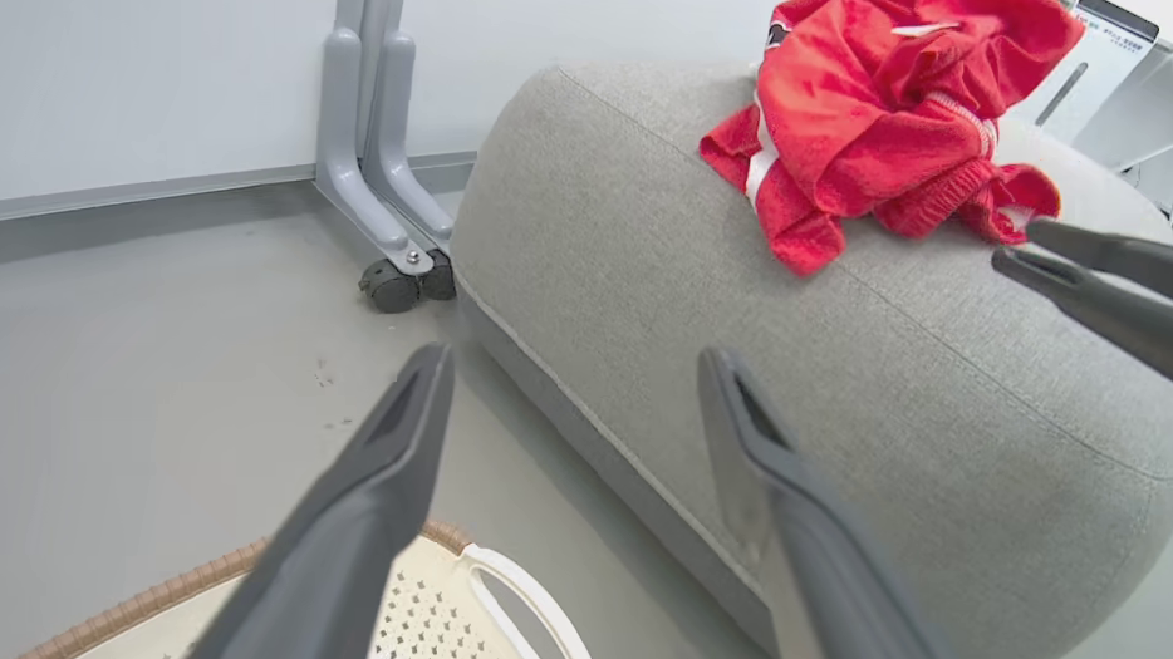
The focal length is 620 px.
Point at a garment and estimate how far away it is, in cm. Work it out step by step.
Position in the image: (906, 52)
Endpoints: (714, 130), (1042, 81)
Apparent size = sqrt((1042 - 714)^2 + (130 - 81)^2) = 332 px
Physical size ≈ 19.7 cm
Distance = focal length * physical size / apparent size = 620 * 19.7 / 332 = 36.8 cm
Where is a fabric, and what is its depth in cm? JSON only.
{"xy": [990, 431], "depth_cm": 32.6}
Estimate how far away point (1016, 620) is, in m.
0.334
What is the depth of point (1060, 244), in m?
0.253
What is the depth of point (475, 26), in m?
0.747
